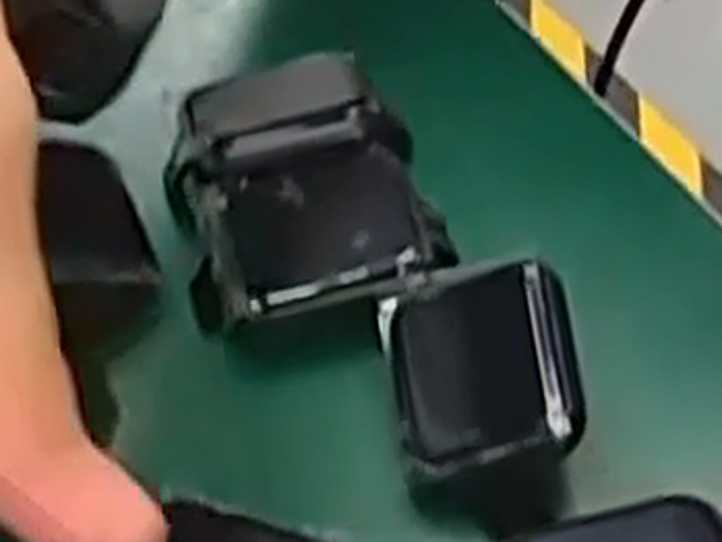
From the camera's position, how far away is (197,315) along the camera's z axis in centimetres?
32.9

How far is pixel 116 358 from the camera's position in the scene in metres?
0.33

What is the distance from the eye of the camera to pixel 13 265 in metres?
0.18

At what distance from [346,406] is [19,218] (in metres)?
0.15

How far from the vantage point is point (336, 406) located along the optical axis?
31.8 cm

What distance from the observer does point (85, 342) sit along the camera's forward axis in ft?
1.06

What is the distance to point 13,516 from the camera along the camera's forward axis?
0.18 m

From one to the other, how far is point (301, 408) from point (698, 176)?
1039 millimetres

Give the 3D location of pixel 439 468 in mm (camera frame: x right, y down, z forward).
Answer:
(14, 36, 290)

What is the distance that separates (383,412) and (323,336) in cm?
2.1

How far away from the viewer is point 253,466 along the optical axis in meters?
0.32

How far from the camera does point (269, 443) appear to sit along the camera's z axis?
0.32 m

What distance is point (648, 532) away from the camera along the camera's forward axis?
27.8 cm

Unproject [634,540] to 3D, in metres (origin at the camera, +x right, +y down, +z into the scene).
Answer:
(0.048, 0.047, 0.277)

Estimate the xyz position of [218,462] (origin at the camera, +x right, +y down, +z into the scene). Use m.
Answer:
(-0.029, 0.038, 0.315)
